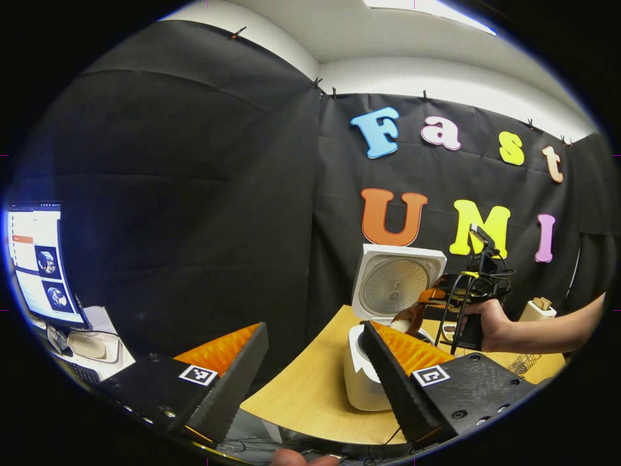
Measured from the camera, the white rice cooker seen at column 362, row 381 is 9.8 inches away.
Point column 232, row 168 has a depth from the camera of 25.7 inches.
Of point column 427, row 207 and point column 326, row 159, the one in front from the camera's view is point column 427, row 207.
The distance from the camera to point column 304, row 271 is 38.3 inches.
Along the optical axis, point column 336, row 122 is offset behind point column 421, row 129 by 6.3 inches.
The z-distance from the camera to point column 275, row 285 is 33.2 inches.
